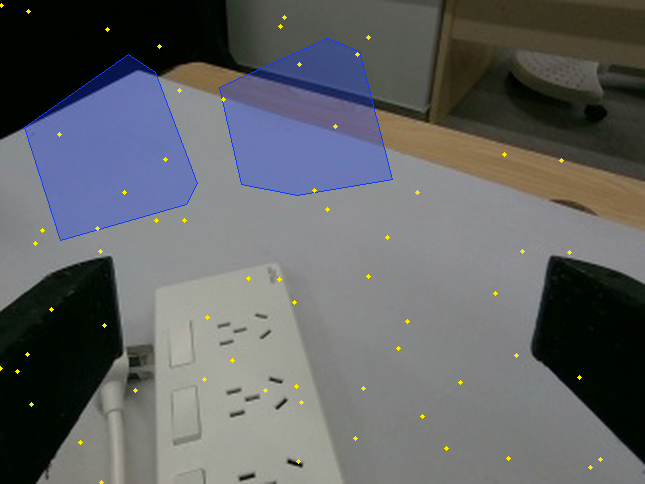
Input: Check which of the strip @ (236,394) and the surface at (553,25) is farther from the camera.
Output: the surface at (553,25)
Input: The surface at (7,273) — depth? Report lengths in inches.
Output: about 12.7 inches
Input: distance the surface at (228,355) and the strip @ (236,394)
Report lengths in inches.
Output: about 0.9 inches
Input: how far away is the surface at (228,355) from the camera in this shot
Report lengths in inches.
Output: about 9.6 inches
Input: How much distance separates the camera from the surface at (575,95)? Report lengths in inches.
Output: about 61.7 inches
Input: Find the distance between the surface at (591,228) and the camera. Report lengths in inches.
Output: about 13.7 inches
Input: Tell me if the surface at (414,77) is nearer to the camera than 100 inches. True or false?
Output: true
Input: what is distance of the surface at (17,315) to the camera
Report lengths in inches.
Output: about 2.6 inches
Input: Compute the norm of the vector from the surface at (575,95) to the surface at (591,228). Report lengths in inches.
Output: about 57.9 inches
